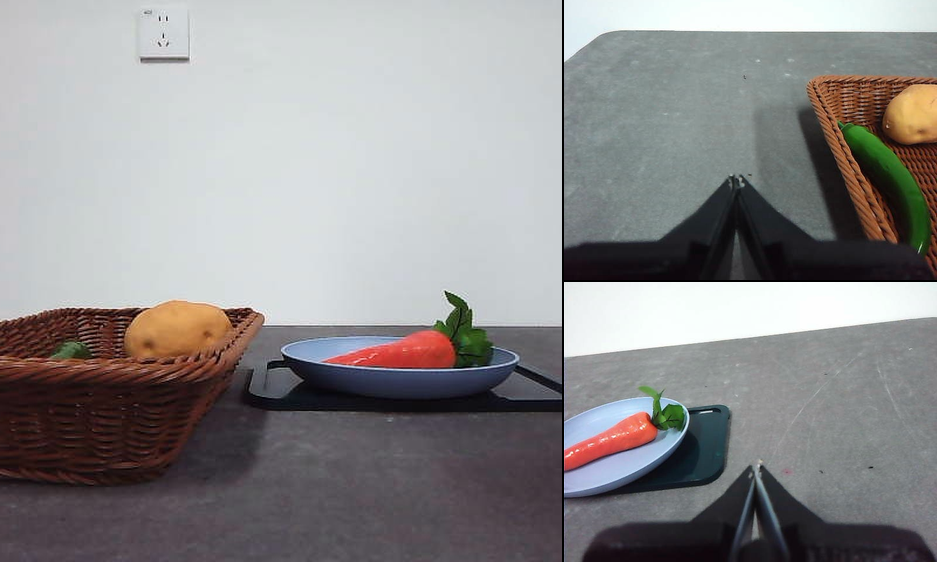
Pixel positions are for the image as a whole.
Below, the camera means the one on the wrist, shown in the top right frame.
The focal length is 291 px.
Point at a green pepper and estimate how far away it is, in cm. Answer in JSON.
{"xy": [886, 176], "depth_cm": 25.7}
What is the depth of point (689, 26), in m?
0.728
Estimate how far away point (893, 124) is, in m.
0.310
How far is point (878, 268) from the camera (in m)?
0.052
